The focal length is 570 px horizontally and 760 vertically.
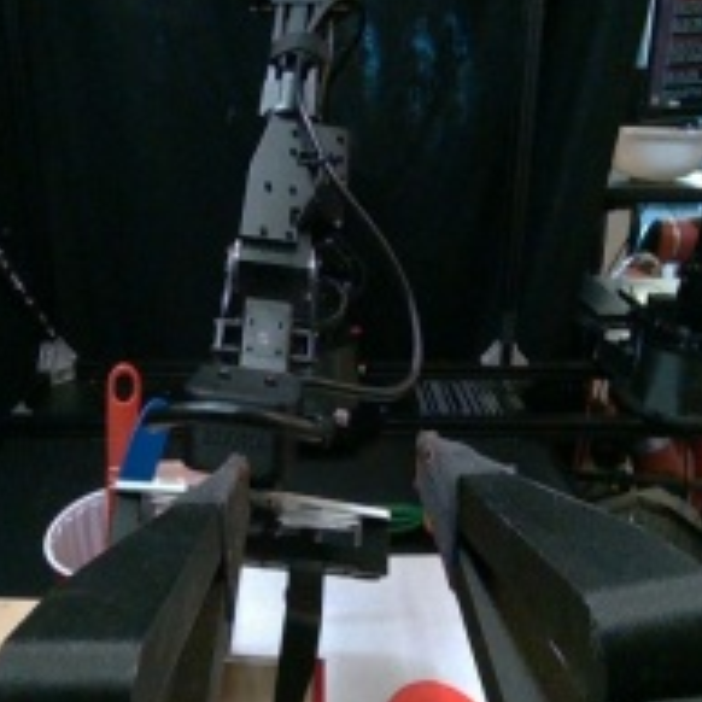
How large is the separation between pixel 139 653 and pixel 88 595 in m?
0.02

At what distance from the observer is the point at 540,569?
0.282ft

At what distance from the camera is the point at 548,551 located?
0.09 metres

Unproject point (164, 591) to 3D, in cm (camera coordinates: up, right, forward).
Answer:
(-2.7, -2.8, 8.2)

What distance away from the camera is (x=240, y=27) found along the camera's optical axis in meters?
0.80

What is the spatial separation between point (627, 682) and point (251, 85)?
2.734ft

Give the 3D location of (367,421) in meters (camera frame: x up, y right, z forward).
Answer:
(-0.066, 0.020, 0.705)

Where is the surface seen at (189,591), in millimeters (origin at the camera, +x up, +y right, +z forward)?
(-30, -27, 92)

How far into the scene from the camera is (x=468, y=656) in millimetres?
419

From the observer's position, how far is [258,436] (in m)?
0.25

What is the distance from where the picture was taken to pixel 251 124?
2.725 feet

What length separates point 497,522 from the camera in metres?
0.10

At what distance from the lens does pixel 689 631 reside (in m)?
0.07

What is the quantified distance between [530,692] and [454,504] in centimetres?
3.1

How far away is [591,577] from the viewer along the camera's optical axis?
79 millimetres
